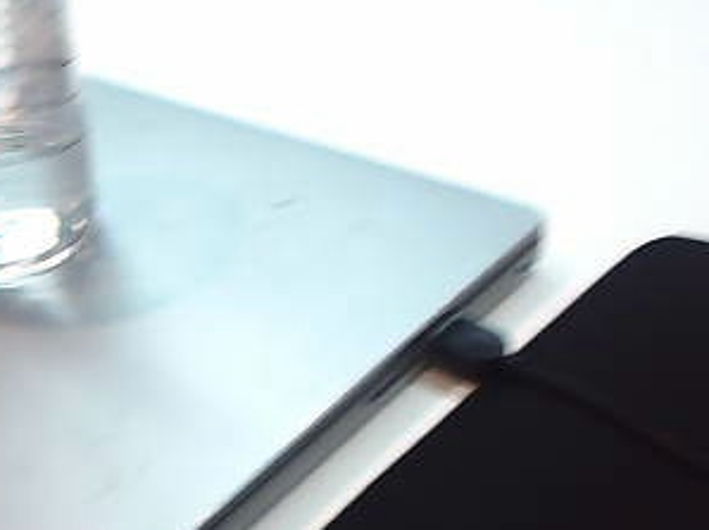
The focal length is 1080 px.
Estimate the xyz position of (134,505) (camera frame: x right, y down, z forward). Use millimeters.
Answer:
(-58, 64, 289)

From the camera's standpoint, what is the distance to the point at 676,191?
0.433m

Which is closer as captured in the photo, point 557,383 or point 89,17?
point 557,383

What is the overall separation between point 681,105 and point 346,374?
240 millimetres

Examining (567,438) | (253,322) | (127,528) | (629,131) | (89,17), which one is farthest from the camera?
(89,17)

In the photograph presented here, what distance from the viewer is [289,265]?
1.229 feet

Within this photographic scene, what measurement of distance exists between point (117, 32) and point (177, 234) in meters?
0.282

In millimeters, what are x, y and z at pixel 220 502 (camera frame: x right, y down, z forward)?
(-35, 62, 288)

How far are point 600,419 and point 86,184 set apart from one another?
0.196 metres

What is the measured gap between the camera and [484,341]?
346mm

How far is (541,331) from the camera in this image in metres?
0.358

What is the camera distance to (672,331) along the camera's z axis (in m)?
0.355

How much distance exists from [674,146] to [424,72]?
13.5cm

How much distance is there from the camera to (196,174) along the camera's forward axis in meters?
0.435

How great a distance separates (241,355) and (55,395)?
5.8 centimetres

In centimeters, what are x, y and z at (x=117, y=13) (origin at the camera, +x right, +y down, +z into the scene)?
(-14.9, -16.0, 66.5)

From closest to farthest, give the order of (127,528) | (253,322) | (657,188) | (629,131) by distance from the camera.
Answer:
(127,528), (253,322), (657,188), (629,131)

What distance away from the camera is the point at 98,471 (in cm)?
30.0

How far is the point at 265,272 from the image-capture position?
0.373 m

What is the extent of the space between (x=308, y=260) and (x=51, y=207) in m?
0.095

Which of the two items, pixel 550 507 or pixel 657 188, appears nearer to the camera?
pixel 550 507

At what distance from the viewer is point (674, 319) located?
0.359 meters

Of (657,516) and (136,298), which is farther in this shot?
(136,298)
